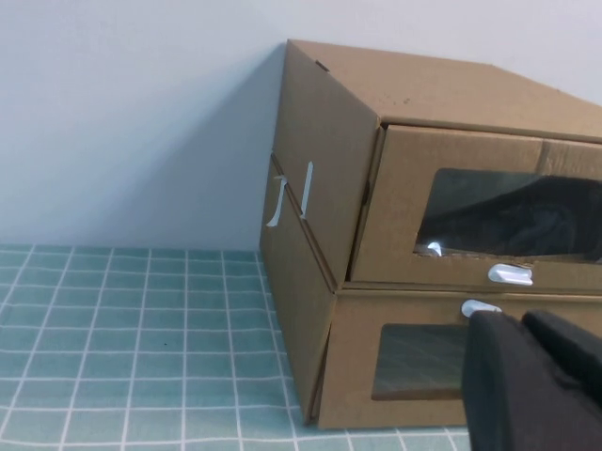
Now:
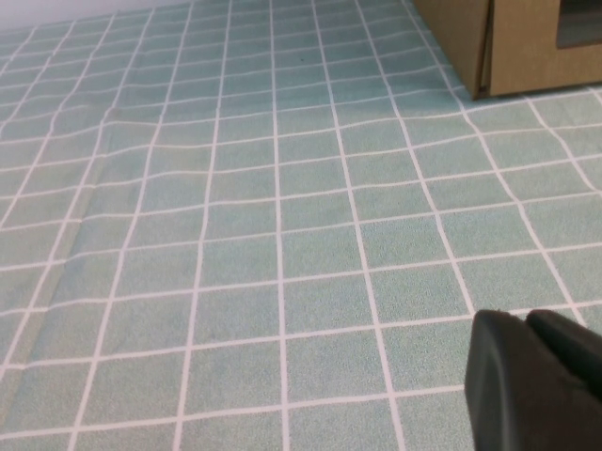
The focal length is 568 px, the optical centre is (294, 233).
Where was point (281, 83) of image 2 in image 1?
[141, 371]
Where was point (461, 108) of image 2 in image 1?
[293, 434]
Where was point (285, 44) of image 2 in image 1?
[153, 320]
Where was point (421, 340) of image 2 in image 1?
out of view
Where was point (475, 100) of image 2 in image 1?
[306, 425]
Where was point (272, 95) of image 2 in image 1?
[129, 386]
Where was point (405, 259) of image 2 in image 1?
out of view
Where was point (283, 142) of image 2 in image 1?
[130, 450]
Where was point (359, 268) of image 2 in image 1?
out of view
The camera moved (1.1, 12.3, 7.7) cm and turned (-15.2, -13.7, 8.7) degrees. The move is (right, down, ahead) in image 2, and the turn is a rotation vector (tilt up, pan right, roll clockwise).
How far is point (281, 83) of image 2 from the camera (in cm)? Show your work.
Match in image 1: (141, 371)
Lens distortion: small
Without the rotation = (141, 371) rotated by (15.2, 13.7, -8.7) degrees = (293, 226)
Parallax in y = 226 - 83 = 143 px
Pixels from centre = 226 - 233 = -7 px
Depth = (focal length × move down - pixels from centre × move ahead) / parallax = (568 × 12.3 - (-7) × 7.7) / 143 = (6986.4 - (-53.9)) / 143 = 7040.3 / 143 = 49.2 cm
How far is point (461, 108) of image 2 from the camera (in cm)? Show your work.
Match in image 1: (293, 434)
Lens distortion: small
Without the rotation = (293, 434) rotated by (15.2, 13.7, -8.7) degrees = (447, 267)
Parallax in y = 267 - 108 = 159 px
Pixels from centre = 267 - 233 = 34 px
Depth = (focal length × move down - pixels from centre × move ahead) / parallax = (568 × 12.3 - 34 × 7.7) / 159 = (6986.4 - 261.8) / 159 = 6724.6 / 159 = 42.3 cm
